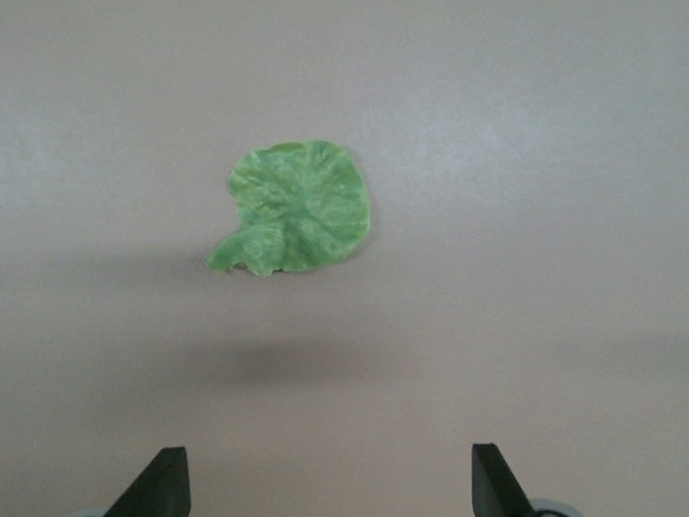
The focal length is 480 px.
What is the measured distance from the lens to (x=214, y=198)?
0.392m

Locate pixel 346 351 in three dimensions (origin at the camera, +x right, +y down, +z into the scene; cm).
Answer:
(0.2, 7.8, 40.2)

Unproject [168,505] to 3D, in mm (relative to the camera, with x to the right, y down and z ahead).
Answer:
(-49, 69, 133)

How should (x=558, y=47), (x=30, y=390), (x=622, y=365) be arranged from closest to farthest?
1. (x=558, y=47)
2. (x=622, y=365)
3. (x=30, y=390)

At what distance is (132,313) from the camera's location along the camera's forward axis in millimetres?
406

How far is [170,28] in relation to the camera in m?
0.377

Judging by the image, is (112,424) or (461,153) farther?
(112,424)

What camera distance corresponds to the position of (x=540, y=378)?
39.8cm

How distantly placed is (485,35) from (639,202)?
0.180 meters

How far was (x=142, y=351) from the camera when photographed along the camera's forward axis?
410 mm

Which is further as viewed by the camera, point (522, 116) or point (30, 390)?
point (30, 390)

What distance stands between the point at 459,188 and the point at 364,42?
0.437ft

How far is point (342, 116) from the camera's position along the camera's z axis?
37.9 cm

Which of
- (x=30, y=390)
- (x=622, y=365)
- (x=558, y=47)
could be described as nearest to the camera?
(x=558, y=47)

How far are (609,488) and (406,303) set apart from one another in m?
0.248

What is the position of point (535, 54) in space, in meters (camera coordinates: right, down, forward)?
(0.146, -0.156, 0.367)

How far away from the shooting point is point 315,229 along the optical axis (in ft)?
1.281

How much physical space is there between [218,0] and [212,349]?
0.274m

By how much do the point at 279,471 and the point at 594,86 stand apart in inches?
16.12

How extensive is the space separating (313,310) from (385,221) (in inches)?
3.72

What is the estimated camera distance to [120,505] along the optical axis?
11.6cm

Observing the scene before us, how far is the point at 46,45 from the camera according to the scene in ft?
1.256
